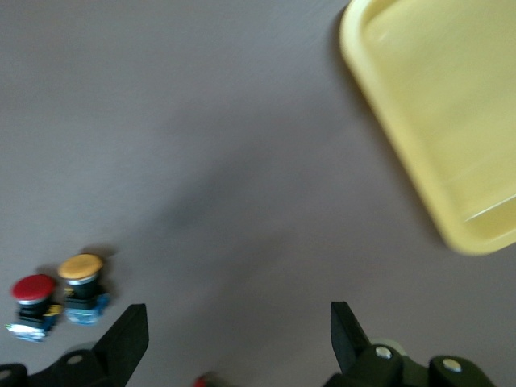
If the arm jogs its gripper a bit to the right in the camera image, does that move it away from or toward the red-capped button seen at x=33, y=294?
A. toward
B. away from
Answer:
B. away from
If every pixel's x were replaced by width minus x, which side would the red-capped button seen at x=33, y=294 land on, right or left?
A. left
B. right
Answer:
B. right
